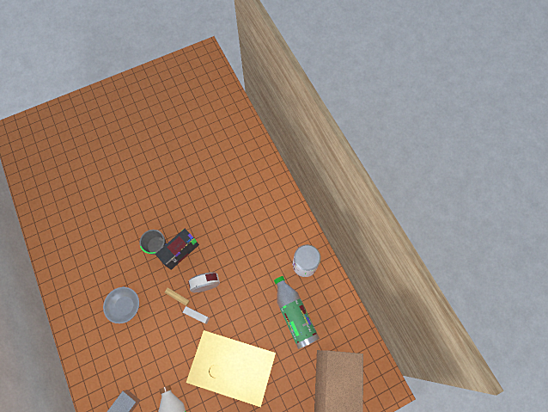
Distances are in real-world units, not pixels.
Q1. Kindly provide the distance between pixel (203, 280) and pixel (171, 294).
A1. 5 inches.

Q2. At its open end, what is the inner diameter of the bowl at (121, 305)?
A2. 4 inches.

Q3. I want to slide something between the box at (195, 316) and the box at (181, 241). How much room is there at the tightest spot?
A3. 5 inches.

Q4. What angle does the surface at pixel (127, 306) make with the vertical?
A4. 89°.

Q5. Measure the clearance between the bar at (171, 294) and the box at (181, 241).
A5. 2 inches.

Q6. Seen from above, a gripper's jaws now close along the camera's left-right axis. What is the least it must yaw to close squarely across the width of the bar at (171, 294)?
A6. 59°.

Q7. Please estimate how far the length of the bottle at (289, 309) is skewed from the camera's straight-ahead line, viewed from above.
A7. 24°.

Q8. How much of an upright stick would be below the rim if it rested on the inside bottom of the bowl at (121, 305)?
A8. 1 inch.

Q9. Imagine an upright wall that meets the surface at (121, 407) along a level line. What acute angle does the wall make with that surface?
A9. 90°.

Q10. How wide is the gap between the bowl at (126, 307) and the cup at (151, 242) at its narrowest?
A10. 4 inches.

